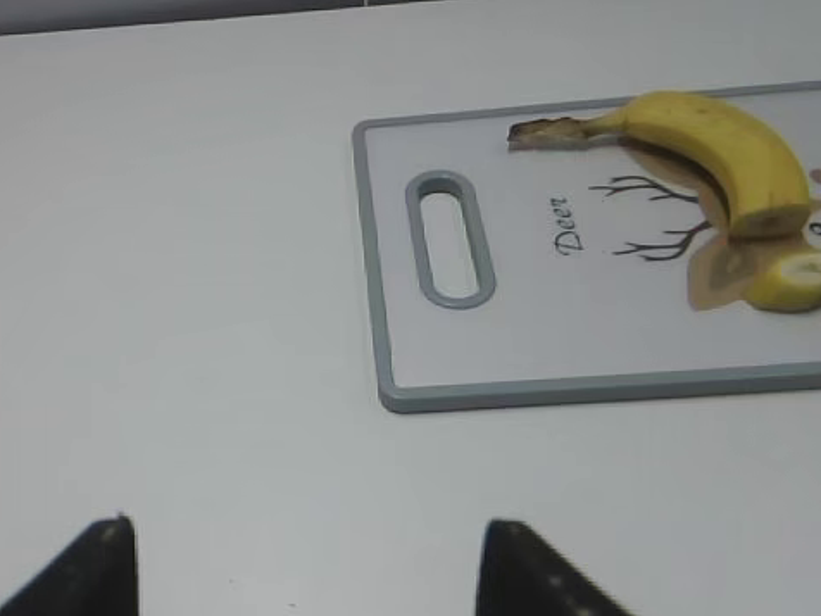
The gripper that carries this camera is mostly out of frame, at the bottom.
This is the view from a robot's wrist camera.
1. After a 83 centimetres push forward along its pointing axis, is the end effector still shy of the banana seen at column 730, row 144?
no
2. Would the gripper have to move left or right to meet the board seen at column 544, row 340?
right
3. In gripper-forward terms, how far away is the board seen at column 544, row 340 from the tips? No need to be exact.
30 centimetres
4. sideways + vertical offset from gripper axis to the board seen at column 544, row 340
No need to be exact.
12 centimetres right; 7 centimetres down
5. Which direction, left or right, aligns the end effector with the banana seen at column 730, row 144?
right
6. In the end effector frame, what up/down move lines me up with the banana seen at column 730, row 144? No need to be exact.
2 centimetres up
